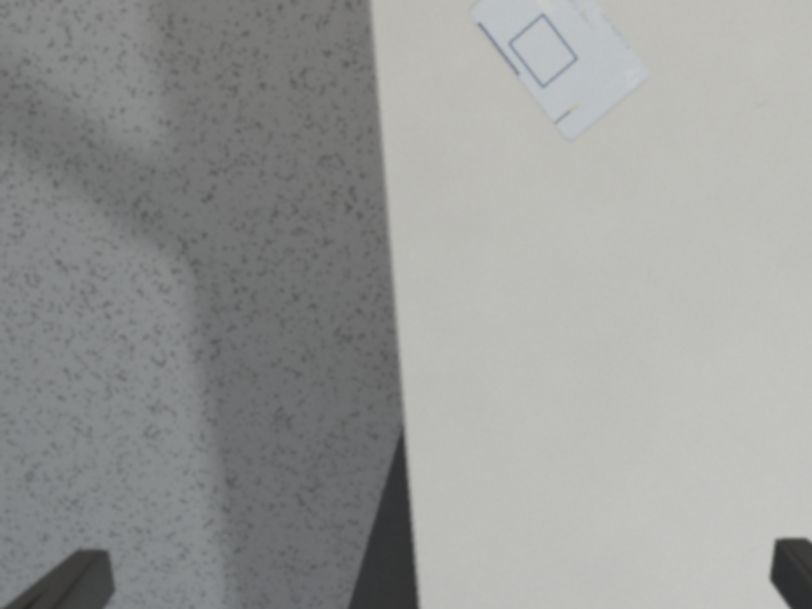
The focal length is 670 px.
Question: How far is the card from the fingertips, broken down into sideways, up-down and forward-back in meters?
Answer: right 0.063; up 0.104; forward 0.279

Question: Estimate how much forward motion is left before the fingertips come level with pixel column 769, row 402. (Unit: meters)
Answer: 0.253

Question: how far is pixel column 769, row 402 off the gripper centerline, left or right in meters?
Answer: right 0.188

